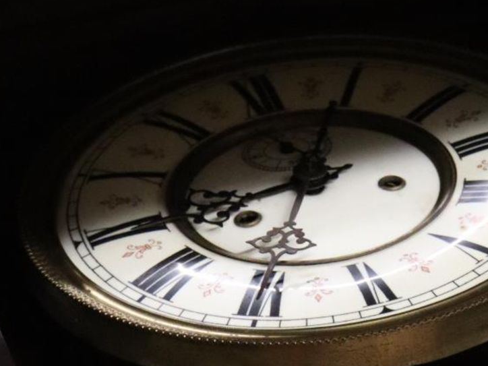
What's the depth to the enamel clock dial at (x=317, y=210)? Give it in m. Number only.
0.802
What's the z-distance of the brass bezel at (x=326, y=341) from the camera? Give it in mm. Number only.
738
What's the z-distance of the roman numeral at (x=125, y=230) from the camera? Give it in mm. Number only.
796
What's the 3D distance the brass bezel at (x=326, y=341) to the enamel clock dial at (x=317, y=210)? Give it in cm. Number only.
7.6
